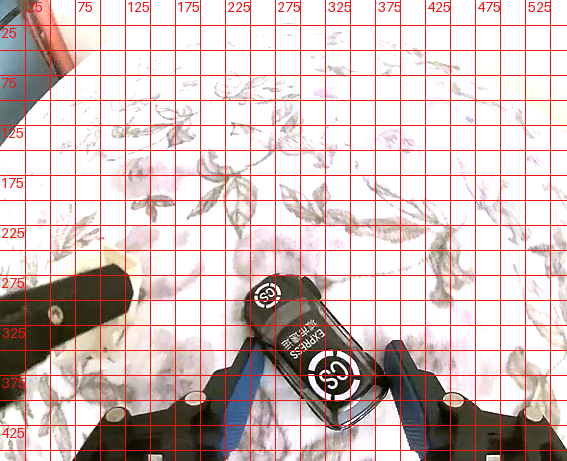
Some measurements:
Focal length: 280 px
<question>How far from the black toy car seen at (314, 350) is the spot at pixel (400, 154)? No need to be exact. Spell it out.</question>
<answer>twelve centimetres</answer>
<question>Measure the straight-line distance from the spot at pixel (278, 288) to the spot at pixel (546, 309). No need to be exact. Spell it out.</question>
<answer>fifteen centimetres</answer>
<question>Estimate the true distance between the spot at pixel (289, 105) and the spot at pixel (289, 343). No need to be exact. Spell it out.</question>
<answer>seventeen centimetres</answer>
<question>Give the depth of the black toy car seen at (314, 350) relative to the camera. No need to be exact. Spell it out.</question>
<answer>ten centimetres</answer>
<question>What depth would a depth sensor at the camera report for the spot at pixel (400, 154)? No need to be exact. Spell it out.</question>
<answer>sixteen centimetres</answer>
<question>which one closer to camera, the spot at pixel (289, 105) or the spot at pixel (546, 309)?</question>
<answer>the spot at pixel (546, 309)</answer>
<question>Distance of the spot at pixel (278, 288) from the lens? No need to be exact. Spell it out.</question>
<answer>twelve centimetres</answer>
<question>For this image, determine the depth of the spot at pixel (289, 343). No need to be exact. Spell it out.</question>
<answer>ten centimetres</answer>
